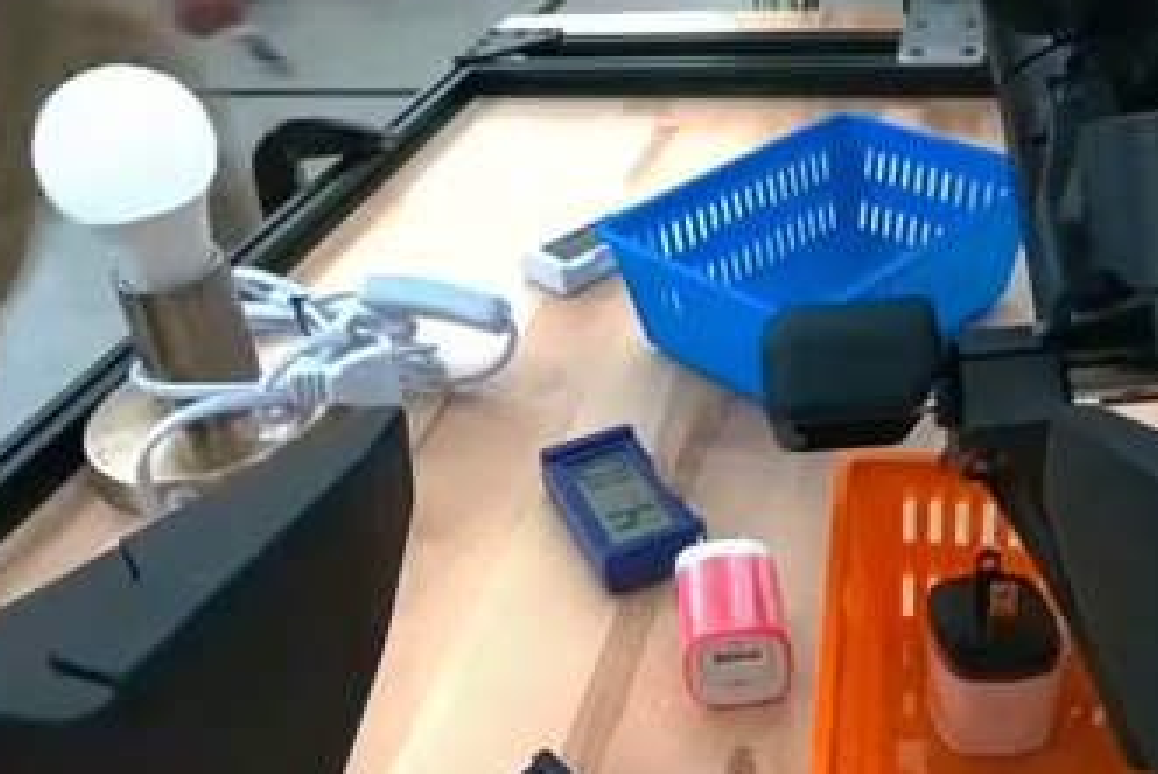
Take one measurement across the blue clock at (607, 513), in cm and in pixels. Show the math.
Actual span: about 3.3 cm
Edges: (575, 535), (660, 478)
Span in the image = sqrt((660 - 575)^2 + (535 - 478)^2) = 102 px
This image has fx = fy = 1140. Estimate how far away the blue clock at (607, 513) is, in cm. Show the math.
Depth = focal length * actual span / span in the image = 1140 * 3.3 / 102 = 36.9 cm
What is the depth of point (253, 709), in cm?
7.4
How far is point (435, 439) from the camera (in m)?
0.432
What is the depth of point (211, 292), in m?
0.407
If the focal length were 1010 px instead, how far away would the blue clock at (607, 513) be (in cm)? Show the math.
Depth = focal length * actual span / span in the image = 1010 * 3.3 / 102 = 32.7 cm
